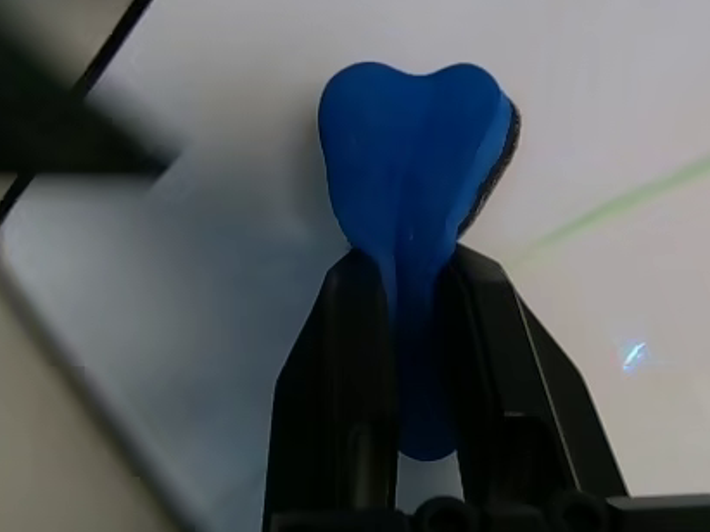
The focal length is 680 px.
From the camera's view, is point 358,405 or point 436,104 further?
point 436,104

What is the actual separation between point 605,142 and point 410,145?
2.43 inches

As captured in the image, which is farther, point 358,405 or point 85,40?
point 85,40

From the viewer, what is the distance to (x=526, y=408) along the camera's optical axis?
0.085 metres

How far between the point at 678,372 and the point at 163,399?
12.6cm

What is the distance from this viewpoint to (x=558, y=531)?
68 millimetres

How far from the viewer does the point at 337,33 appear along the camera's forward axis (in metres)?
0.178

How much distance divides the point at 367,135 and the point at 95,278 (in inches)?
3.68

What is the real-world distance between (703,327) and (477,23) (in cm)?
9.3

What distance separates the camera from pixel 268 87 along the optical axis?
18.1 cm

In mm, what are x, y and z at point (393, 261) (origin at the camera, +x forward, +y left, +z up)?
(122, -7, 1)

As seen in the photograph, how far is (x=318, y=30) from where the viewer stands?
18.0 cm

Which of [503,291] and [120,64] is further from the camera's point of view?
[120,64]

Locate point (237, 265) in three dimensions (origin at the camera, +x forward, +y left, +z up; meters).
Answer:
(0.178, 0.030, 0.000)

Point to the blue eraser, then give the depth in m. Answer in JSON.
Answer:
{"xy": [412, 151], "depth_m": 0.127}

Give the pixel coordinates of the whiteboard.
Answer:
[641, 40]

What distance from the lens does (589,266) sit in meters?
0.161

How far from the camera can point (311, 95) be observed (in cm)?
17.8

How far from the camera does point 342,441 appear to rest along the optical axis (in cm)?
8.0
